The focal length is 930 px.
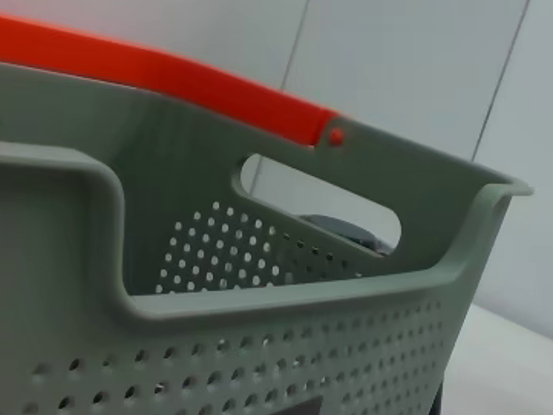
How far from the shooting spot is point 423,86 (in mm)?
849

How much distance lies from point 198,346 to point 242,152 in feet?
0.918

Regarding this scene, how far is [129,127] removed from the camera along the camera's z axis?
53.7 centimetres

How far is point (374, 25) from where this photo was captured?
29.52 inches

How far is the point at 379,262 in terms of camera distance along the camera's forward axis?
480mm

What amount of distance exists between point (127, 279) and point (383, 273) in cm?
16.1

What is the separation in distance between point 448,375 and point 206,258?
0.981 feet

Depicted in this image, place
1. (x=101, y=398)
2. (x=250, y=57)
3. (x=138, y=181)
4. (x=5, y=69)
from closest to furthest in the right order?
(x=101, y=398)
(x=5, y=69)
(x=138, y=181)
(x=250, y=57)

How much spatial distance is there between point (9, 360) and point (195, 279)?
0.328 meters

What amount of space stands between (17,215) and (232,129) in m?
0.343

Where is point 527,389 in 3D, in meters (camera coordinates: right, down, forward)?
(0.209, 0.152, 0.777)

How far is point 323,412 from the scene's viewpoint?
1.065 ft

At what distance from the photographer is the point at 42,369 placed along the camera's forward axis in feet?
0.712

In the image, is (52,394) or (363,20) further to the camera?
(363,20)

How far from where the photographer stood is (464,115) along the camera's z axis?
0.935 meters

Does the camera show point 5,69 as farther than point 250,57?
No

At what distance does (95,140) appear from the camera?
52.4 cm

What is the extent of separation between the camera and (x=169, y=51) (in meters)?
0.586

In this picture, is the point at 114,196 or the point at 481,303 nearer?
the point at 114,196

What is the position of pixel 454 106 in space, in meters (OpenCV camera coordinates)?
(0.174, -0.099, 0.909)

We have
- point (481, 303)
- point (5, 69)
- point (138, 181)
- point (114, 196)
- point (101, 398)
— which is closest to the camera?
point (114, 196)

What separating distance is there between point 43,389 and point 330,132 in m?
0.303

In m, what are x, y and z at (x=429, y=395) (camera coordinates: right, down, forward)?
(0.068, 0.084, 0.414)
